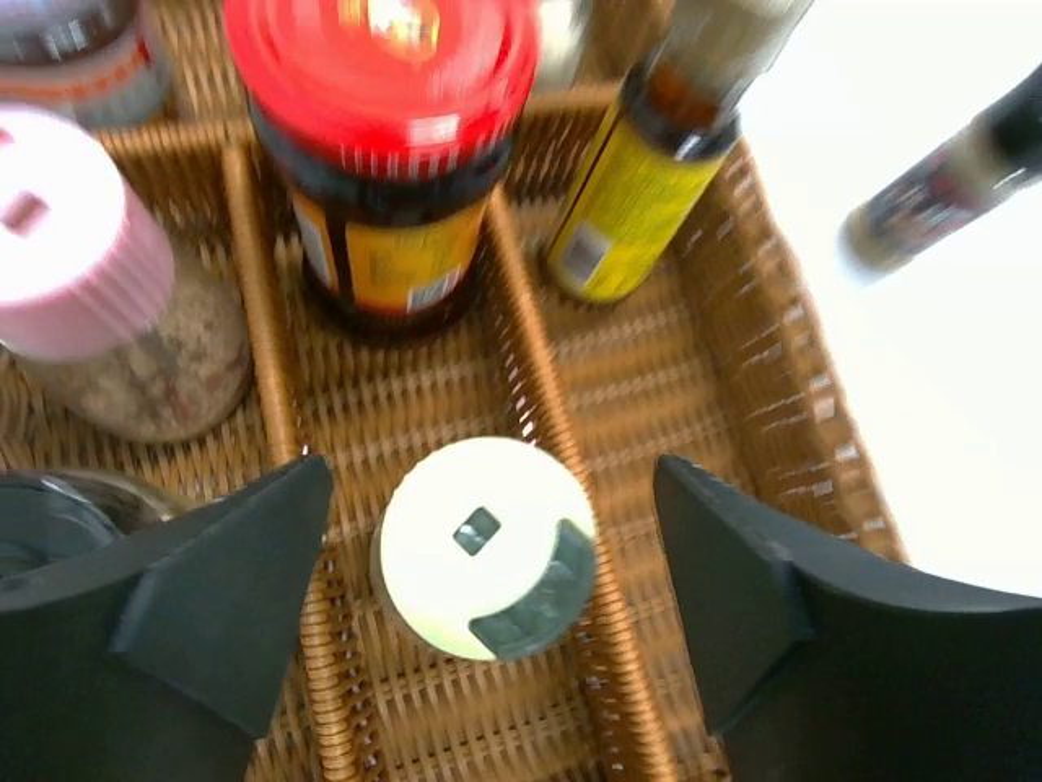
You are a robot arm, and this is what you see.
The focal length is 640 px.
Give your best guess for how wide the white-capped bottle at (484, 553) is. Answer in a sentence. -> It measures about 0.048 metres.
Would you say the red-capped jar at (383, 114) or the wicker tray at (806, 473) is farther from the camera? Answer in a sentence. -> The wicker tray is further away.
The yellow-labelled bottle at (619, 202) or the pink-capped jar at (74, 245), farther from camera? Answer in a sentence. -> The more distant is the yellow-labelled bottle.
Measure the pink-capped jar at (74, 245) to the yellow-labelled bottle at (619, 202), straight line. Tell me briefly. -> Close to 0.149 metres.
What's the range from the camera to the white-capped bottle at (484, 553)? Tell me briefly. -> Depth: 0.135 metres.
